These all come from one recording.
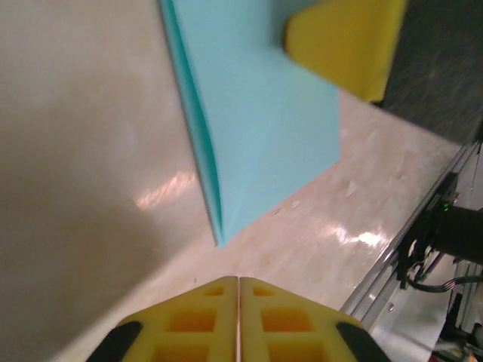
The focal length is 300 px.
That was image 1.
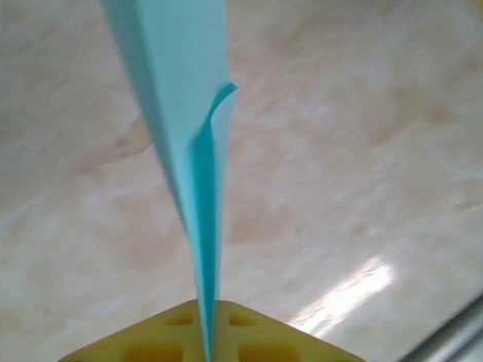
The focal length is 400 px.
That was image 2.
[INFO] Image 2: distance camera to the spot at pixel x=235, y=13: 36 cm
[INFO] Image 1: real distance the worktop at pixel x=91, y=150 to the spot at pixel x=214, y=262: 7 cm
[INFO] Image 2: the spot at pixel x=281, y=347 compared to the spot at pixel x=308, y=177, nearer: the spot at pixel x=281, y=347
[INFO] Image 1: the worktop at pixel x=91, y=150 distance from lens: 8 cm
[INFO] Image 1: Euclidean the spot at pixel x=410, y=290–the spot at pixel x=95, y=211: 44 cm
